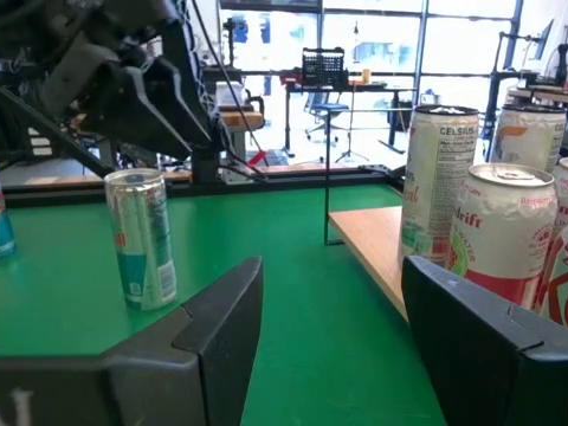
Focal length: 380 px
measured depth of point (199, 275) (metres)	0.468
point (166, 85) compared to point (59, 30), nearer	point (59, 30)
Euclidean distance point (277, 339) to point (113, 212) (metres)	0.188
